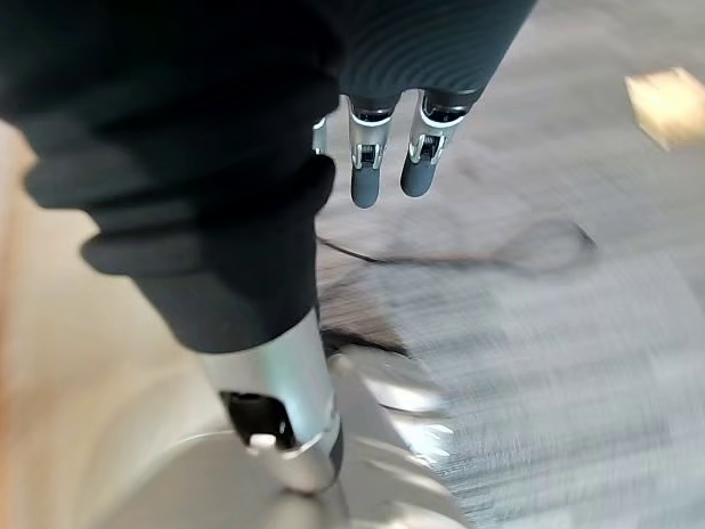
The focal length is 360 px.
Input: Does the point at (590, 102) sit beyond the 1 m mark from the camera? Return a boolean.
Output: False
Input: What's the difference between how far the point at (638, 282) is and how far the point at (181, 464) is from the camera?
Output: By about 0.461 m.
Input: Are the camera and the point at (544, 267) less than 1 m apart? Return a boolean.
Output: True
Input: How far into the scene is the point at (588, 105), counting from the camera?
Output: That's 0.638 m.
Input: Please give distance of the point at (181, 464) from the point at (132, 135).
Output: My estimate is 0.134 m.
